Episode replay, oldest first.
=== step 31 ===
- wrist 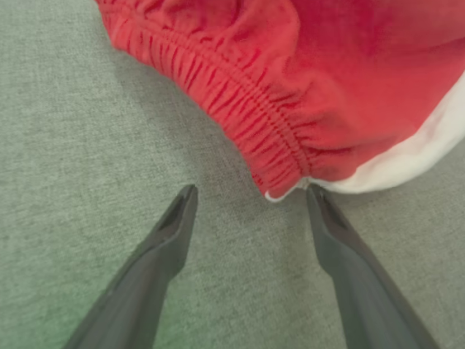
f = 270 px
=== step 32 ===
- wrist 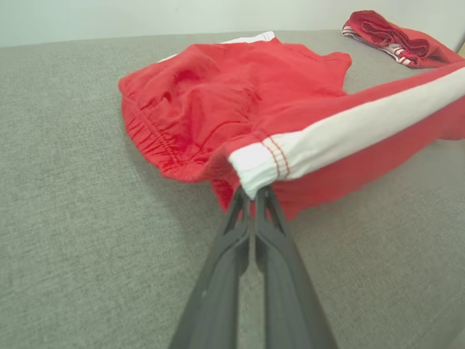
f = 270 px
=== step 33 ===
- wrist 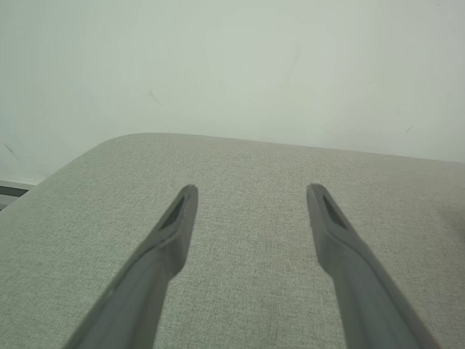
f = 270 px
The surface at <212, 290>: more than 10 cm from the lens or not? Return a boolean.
true

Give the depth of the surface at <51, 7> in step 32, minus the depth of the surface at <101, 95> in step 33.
-20.5 cm

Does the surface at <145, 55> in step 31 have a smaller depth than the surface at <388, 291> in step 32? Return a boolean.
true

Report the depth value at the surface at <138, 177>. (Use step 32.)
20.2 cm

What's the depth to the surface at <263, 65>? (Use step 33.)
58.8 cm

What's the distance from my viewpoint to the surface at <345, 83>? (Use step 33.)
57.4 cm

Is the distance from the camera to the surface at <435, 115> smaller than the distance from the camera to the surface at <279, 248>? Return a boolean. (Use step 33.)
false

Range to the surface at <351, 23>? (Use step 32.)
51.4 cm

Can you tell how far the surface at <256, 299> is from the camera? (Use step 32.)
15.9 cm

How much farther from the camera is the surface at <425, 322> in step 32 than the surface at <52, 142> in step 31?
4.7 cm

